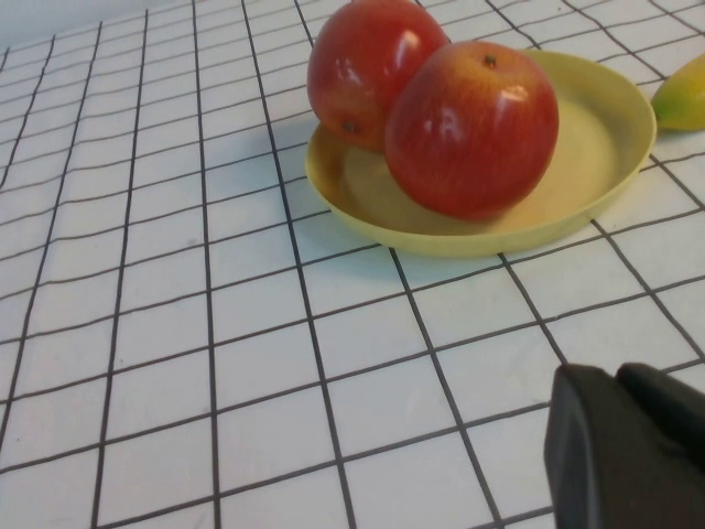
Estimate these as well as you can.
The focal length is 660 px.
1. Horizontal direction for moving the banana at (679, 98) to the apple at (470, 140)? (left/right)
left
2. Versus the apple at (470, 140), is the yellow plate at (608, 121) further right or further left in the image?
right
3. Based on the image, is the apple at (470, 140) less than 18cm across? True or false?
true
